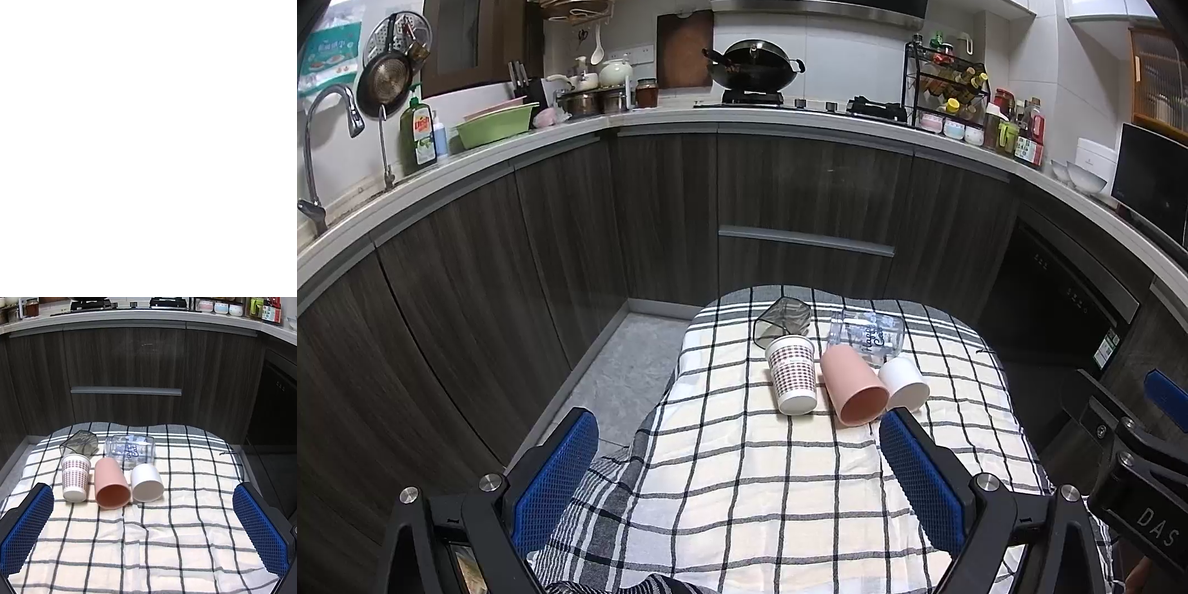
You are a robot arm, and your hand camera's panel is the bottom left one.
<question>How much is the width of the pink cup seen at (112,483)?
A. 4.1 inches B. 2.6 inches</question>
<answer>B.</answer>
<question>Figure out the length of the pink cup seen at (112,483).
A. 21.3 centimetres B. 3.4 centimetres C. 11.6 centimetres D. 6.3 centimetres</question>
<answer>C.</answer>
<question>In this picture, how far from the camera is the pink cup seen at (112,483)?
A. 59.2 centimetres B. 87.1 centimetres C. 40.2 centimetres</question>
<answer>C.</answer>
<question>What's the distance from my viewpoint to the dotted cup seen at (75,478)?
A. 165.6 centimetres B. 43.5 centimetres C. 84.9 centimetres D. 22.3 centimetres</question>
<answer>B.</answer>
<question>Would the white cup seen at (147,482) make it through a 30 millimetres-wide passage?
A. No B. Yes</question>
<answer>A.</answer>
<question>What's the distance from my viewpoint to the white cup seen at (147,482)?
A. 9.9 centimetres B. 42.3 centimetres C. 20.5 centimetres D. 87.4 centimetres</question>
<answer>B.</answer>
